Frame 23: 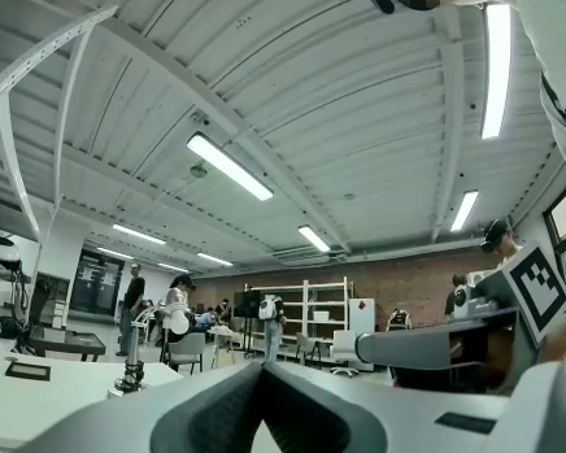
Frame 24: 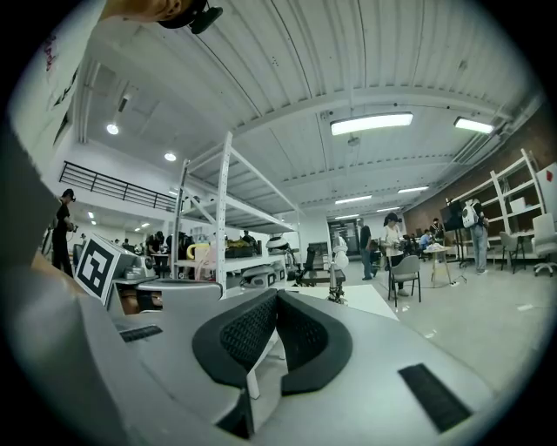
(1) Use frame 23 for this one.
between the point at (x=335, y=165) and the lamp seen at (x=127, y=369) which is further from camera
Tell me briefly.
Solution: The point at (x=335, y=165) is further away.
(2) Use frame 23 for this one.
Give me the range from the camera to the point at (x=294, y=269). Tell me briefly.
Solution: Roughly 5.52 metres from the viewpoint.
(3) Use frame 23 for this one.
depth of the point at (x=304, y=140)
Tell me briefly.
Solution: Approximately 2.19 metres.
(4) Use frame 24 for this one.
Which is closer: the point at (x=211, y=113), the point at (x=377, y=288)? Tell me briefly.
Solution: It's the point at (x=211, y=113).
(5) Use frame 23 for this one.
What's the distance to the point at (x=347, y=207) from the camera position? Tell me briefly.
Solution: I'd estimate 3.38 metres.
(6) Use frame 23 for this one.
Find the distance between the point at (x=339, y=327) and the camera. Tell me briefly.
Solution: It's 4.17 metres away.
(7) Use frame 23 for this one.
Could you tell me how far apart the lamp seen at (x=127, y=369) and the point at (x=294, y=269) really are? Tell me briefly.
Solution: The distance is about 5.27 metres.
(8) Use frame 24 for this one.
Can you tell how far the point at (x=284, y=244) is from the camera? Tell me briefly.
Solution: That's 1.77 metres.
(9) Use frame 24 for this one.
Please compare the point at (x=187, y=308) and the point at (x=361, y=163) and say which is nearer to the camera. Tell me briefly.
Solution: That's the point at (x=187, y=308).
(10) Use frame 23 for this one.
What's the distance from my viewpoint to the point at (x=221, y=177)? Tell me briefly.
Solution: 2.74 metres, roughly.
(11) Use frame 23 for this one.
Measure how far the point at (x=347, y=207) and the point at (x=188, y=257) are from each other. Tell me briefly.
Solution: 4.46 metres
